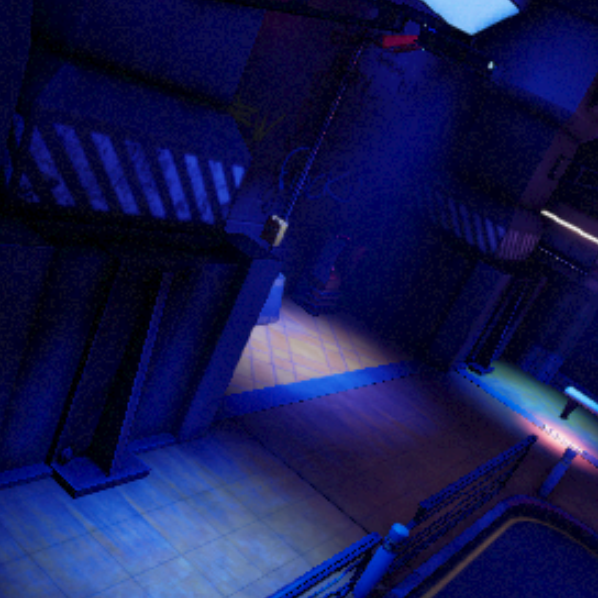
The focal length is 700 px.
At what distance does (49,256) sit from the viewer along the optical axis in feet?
20.8

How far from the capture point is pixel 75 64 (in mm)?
6666

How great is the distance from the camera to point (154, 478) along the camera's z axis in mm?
8541

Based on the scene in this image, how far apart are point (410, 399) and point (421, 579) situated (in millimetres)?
6001

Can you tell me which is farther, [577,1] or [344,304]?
[344,304]

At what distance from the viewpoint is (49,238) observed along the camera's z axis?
22.7ft

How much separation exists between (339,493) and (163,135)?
215 inches

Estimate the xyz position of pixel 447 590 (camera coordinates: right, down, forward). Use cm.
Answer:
(206, 405, 917)

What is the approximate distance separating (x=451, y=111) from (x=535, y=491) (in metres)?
10.3

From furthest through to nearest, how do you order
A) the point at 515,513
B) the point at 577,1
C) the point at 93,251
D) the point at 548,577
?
the point at 577,1 → the point at 515,513 → the point at 548,577 → the point at 93,251

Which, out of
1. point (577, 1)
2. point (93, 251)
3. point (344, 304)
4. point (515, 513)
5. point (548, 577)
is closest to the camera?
point (93, 251)

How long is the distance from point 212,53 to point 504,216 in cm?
1091

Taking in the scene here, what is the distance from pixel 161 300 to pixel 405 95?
36.1 ft

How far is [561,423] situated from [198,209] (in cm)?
1282

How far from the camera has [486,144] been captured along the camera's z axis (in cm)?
1759

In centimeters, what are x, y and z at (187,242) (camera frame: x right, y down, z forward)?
(-126, -59, 843)

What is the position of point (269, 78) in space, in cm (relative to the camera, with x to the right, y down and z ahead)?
(-48, -379, 1315)

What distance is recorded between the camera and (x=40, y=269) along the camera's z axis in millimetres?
6326

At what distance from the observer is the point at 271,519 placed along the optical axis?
871 cm

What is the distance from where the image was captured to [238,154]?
8.48 metres

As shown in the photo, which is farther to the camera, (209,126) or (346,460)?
(346,460)

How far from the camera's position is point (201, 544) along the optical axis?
7757 mm

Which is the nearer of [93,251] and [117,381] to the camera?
[93,251]
